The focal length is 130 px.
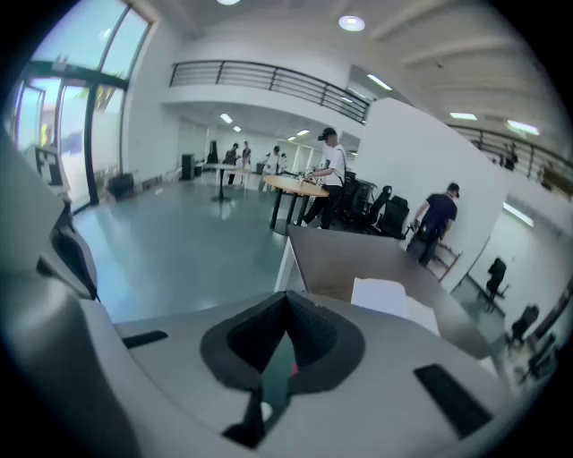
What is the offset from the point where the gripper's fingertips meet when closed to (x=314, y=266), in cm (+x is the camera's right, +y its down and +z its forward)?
(10.6, 8.6, 34.5)

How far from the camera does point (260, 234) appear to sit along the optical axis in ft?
6.705

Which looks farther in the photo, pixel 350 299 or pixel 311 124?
pixel 311 124

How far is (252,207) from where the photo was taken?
292.4cm

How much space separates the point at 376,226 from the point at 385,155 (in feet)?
6.290

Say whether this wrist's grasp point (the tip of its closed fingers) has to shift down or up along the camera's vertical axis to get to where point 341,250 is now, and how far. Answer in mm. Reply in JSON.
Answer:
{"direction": "down", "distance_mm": 55}

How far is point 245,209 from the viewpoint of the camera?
275.3cm

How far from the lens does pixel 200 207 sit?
2414 mm

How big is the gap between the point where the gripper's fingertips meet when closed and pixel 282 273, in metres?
0.714

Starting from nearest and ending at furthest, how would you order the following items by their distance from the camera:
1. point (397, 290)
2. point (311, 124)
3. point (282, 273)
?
point (397, 290) < point (282, 273) < point (311, 124)

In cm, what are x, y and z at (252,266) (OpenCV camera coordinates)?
(-37.9, 45.0, 145.1)

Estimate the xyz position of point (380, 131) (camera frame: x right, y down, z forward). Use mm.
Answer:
(2581, -2561, 2776)

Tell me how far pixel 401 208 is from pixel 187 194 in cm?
476.8

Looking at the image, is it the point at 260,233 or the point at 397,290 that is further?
the point at 260,233

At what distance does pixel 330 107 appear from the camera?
3.127 metres

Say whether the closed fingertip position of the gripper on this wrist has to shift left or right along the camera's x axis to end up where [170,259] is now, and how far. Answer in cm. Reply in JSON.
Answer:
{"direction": "left", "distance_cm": 124.9}

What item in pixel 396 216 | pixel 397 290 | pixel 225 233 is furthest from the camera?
pixel 396 216

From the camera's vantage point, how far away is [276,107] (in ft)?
9.972

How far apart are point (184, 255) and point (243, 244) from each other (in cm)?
72.8

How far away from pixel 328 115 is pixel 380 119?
1516 mm

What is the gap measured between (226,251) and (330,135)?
210.8 centimetres

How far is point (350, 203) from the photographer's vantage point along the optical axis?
9.473ft

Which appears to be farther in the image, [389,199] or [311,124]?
[311,124]

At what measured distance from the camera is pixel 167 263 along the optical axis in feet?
3.721

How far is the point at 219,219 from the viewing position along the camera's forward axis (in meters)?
2.166

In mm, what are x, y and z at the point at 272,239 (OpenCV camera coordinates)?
(-199, 199, 1998)

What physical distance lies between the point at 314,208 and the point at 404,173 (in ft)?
7.200
